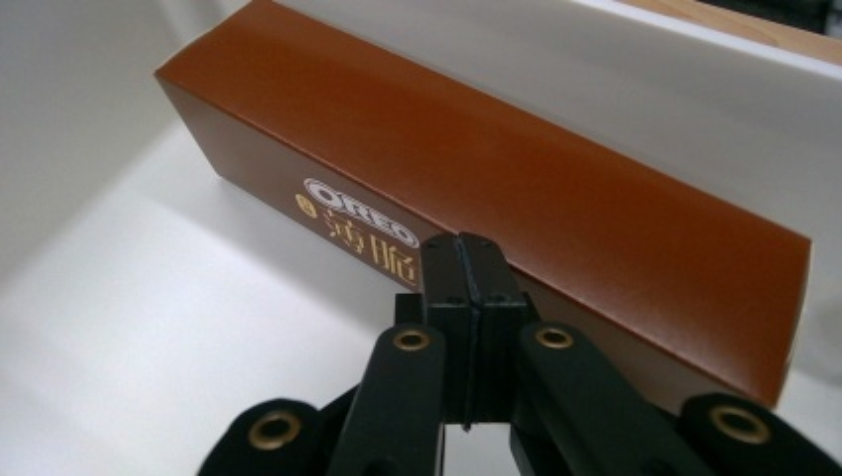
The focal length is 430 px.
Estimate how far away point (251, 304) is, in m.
0.158
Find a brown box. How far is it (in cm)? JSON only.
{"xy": [388, 153], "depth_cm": 12.5}
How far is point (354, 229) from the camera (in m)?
0.142
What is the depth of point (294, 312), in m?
0.156
